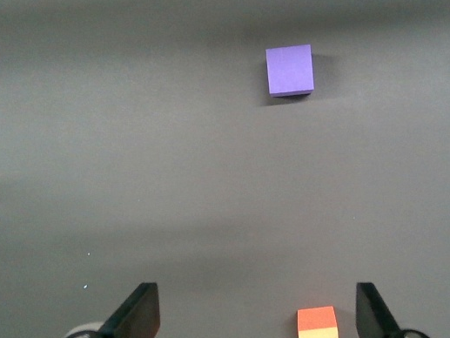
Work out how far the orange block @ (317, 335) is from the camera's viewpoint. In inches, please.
Approximately 20.5 in
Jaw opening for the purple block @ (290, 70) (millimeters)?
Approximately 62 mm
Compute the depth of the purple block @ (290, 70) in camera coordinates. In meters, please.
Approximately 0.464 m
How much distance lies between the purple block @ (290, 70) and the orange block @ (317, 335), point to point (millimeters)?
Approximately 401 mm
